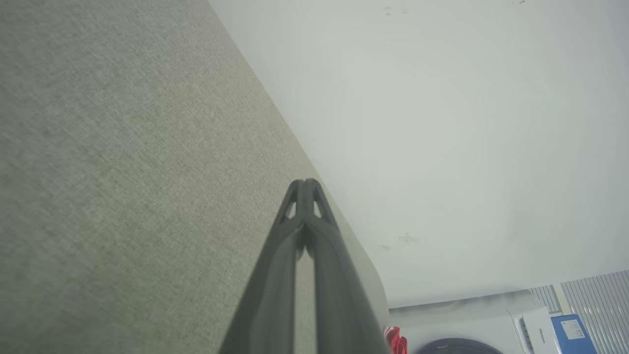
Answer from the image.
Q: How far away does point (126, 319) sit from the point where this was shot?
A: 13.1 centimetres
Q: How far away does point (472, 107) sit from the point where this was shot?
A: 59.8 centimetres
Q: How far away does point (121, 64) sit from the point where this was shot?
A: 17.8 centimetres
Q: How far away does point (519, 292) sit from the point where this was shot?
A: 103.3 centimetres
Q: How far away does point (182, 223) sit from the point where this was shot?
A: 17.9 centimetres
